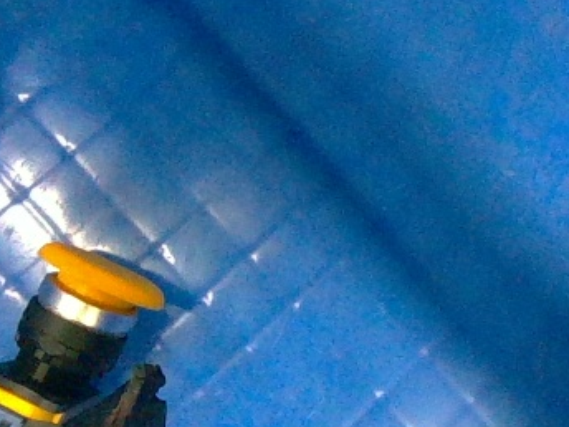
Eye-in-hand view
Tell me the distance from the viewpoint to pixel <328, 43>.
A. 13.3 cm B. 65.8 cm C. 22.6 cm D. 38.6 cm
C
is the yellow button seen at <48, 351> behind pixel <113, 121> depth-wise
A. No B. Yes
A
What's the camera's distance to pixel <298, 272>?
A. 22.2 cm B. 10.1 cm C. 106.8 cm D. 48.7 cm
A
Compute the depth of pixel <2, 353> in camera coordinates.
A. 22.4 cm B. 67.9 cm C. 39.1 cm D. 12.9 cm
A
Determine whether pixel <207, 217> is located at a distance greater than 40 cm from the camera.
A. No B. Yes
A
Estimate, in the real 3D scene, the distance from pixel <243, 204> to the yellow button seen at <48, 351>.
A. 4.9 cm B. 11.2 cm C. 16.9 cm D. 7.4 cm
D
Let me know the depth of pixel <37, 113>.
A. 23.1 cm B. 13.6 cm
A
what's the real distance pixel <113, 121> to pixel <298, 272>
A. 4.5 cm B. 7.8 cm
B
